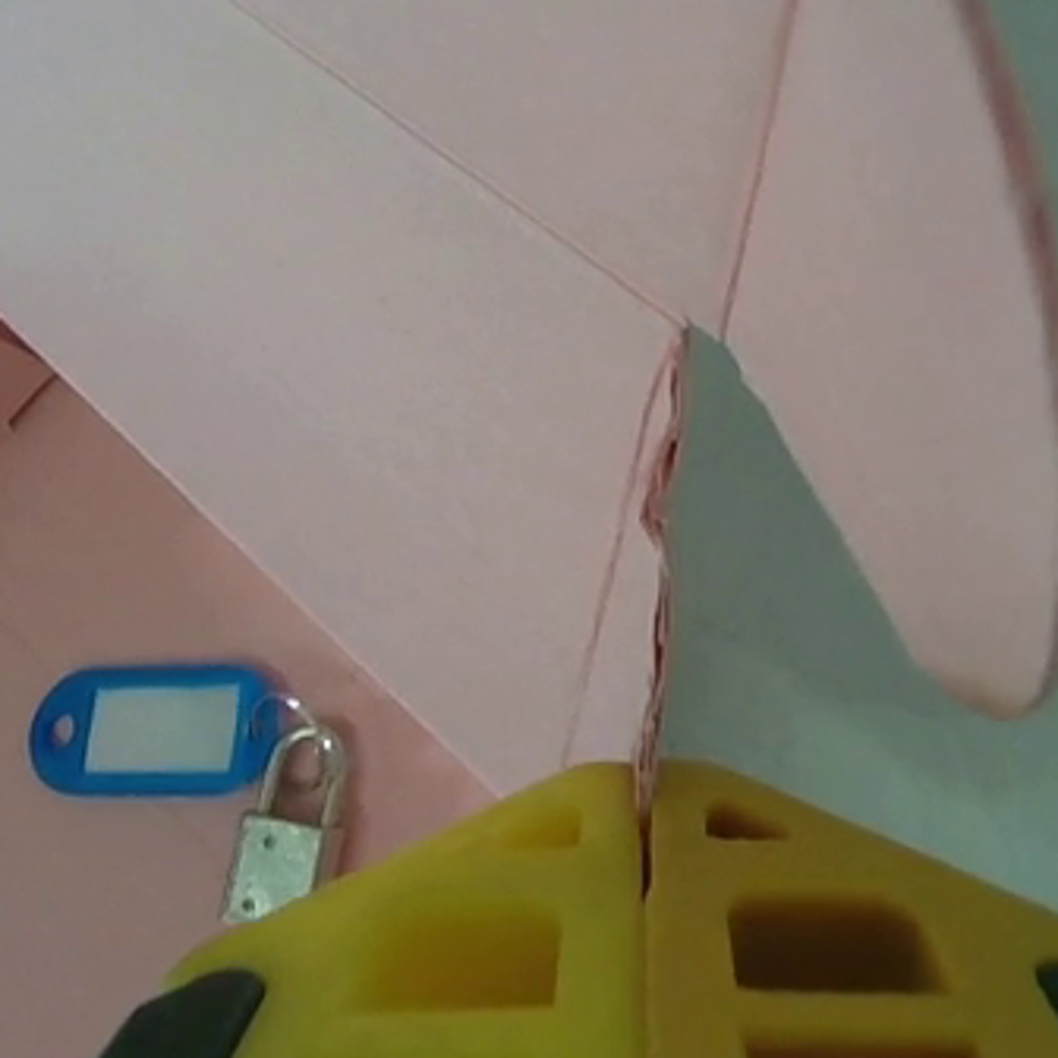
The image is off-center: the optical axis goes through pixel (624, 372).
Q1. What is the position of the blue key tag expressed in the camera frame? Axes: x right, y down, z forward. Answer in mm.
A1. (-81, 64, 222)

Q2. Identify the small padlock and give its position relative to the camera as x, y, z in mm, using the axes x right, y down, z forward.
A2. (-59, 84, 213)

